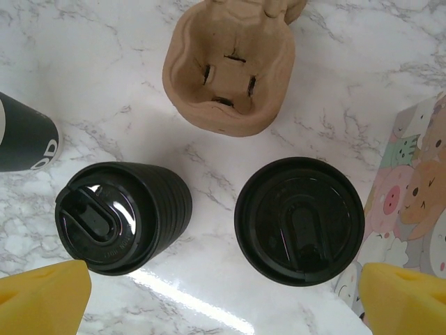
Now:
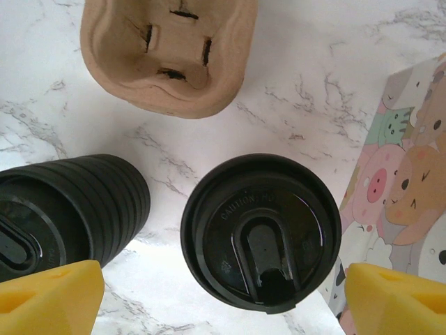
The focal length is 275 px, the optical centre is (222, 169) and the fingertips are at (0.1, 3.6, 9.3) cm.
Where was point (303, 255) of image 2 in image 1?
[335, 235]
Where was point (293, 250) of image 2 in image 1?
[327, 230]
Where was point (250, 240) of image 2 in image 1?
[293, 219]
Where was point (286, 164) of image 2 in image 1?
[320, 165]
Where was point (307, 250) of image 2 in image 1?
[338, 231]
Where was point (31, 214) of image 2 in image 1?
[117, 195]
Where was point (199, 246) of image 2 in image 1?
[253, 221]
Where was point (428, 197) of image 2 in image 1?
[435, 196]
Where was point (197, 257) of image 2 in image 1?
[250, 230]
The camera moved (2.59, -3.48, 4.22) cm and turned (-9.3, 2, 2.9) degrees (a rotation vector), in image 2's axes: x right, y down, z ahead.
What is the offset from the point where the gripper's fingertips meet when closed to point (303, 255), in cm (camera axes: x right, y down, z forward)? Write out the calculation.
Match in image 1: (335, 235)
Lens distortion: small
Corrected for the turn = (335, 235) rotated by (9.3, -2, -2.9) degrees = (323, 183)
Parallax in y = 183 - 255 = -72 px
Pixels from centre = 183 - 169 = 14 px
Depth = (focal length * move down - pixels from centre * move ahead) / parallax = (275 * (-3.48) - 14 * 4.22) / (-72) = (-957 - 59.08) / (-72) = -1016.08 / (-72) = 14.1 cm
Right of the camera = (x - centre x) * depth / focal length = (303 - 222) * 14.1 / 275 = 4.2 cm
Down from the camera = (y - centre y) * depth / focal length = (255 - 169) * 14.1 / 275 = 4.4 cm
Offset = (right, down, depth) - fingertips = (4.2, 4.4, 14.1) - (0.1, 3.6, 9.3) = (4.1, 0.8, 4.8) cm
Would closing now pinch that exact spot? no
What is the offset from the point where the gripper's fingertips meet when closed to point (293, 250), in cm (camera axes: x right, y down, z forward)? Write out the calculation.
Match in image 1: (327, 230)
Lens distortion: small
Corrected for the turn = (327, 230) rotated by (9.3, -2, -2.9) degrees = (316, 179)
Parallax in y = 179 - 250 = -71 px
Pixels from centre = 179 - 169 = 10 px
Depth = (focal length * move down - pixels from centre * move ahead) / parallax = (275 * (-3.48) - 10 * 4.22) / (-71) = (-957 - 42.2) / (-71) = -999.2 / (-71) = 14.1 cm
Right of the camera = (x - centre x) * depth / focal length = (293 - 222) * 14.1 / 275 = 3.6 cm
Down from the camera = (y - centre y) * depth / focal length = (250 - 169) * 14.1 / 275 = 4.2 cm
Offset = (right, down, depth) - fingertips = (3.6, 4.2, 14.1) - (0.1, 3.6, 9.3) = (3.5, 0.6, 4.8) cm
Would closing now pinch that exact spot? no
